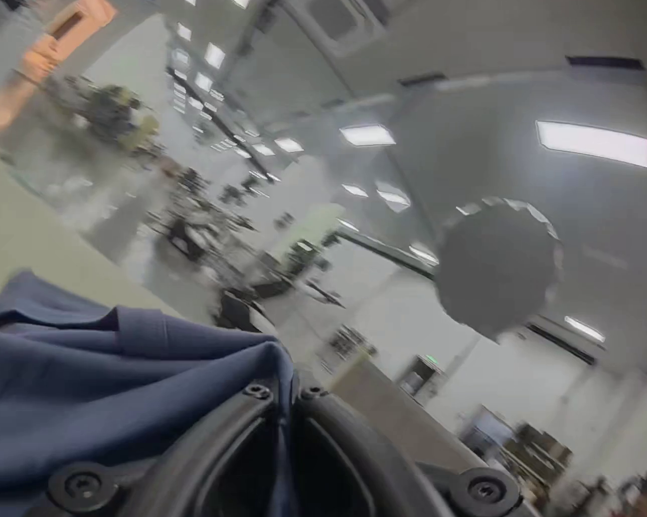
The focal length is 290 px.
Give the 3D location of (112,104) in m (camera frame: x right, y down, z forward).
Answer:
(-4.466, -3.358, 4.376)

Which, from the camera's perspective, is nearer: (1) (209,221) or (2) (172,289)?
(2) (172,289)

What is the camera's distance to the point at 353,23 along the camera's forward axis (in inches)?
96.73

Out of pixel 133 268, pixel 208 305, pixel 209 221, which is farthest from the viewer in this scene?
pixel 209 221

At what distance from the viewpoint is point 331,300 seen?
3037 mm

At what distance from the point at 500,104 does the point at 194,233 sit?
16.239 feet

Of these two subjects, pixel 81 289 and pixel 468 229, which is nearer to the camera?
pixel 81 289

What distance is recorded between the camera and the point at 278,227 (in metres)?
6.539

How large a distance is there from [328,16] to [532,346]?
805.2 centimetres

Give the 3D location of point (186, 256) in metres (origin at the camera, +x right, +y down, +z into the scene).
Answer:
(-1.978, -0.027, 3.813)

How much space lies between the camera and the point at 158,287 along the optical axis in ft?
7.155

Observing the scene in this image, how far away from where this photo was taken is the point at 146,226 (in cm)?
329.1

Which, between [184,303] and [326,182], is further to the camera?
[326,182]

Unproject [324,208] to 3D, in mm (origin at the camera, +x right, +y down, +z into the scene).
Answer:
(28, -836, 4732)

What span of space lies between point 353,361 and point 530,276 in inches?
43.47

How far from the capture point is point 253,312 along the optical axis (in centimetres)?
276.4

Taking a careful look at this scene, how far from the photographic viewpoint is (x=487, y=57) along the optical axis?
2801 millimetres

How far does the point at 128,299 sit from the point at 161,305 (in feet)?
0.610

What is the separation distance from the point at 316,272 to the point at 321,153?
4644 millimetres

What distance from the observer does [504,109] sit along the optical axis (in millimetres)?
3337

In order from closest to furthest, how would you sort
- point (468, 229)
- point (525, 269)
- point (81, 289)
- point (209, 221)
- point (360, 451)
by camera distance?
point (360, 451) < point (81, 289) < point (525, 269) < point (468, 229) < point (209, 221)

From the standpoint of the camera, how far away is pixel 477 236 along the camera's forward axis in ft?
5.317

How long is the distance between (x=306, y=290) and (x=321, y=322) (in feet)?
2.333
